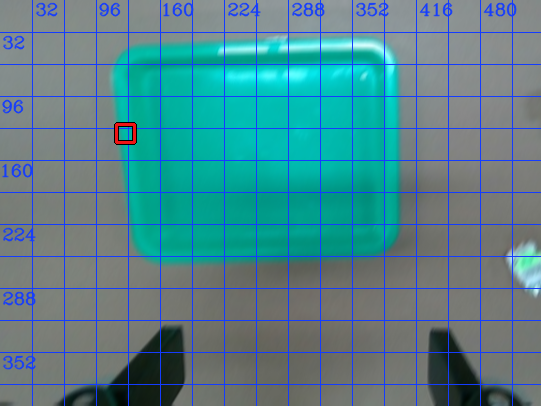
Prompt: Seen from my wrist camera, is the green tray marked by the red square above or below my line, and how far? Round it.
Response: Move 4 inches up.

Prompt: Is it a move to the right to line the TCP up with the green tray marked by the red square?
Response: no

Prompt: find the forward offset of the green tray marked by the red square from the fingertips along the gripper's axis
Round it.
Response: 13 inches from the fingertips.

